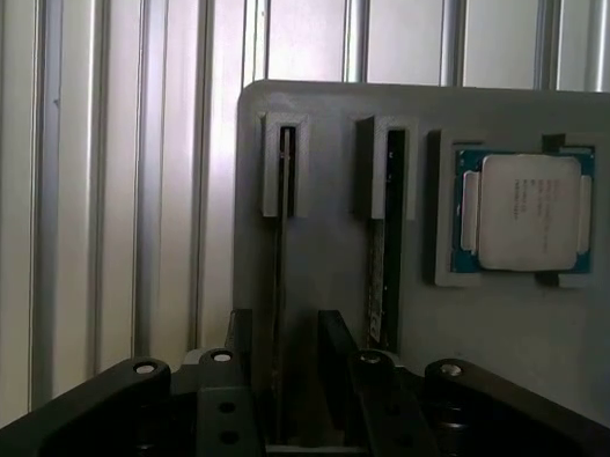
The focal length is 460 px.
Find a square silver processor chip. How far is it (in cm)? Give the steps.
Pixel: (528, 207)
Opposite edges: (526, 269), (532, 155)
Size in pixels = √((532 - 526)² + (269 - 155)²) = 114 px
Actual size ≈ 4.2 cm
Depth = focal length · actual size / size in pixels = 460 · 4.2 / 114 = 16.9 cm
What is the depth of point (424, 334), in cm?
17.8
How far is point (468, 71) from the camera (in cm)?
18.3
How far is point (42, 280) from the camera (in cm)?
18.0
